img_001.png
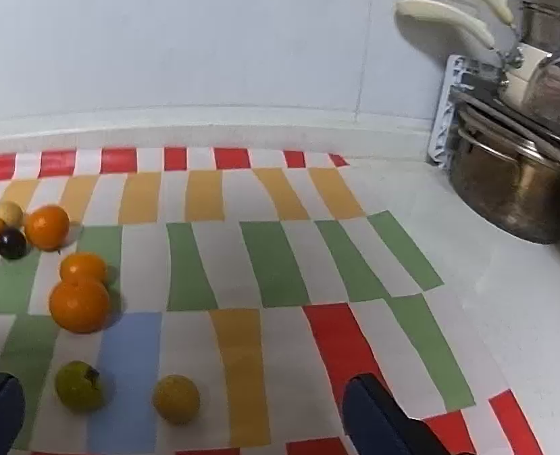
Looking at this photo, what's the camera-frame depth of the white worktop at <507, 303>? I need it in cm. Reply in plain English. 34.2 cm or so.
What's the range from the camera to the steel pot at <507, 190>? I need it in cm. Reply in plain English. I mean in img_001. Around 44.3 cm.
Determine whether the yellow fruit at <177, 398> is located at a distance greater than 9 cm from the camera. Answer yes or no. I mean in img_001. Yes.
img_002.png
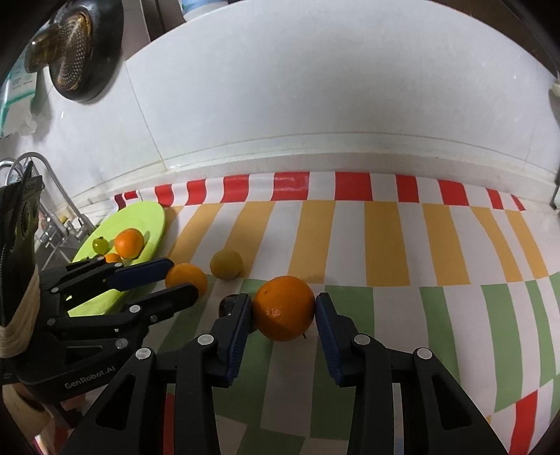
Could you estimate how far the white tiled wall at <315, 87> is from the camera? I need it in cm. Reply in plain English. The white tiled wall at <315, 87> sits about 18.7 cm away.
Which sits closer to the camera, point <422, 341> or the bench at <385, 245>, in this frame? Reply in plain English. It looks like point <422, 341> is nearer.
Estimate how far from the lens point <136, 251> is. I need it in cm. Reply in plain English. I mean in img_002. That's 21.0 cm.
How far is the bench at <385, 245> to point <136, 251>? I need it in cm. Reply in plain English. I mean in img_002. Roughly 26.5 cm in a straight line.
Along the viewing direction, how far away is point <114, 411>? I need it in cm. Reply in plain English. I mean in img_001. Close to 20.3 cm.
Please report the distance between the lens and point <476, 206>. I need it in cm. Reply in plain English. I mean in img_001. Point <476, 206> sits about 48.4 cm away.
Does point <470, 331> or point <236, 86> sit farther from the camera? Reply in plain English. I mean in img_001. Point <236, 86> is farther.
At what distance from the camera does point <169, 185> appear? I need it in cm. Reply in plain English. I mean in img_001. The depth is 43.1 cm.
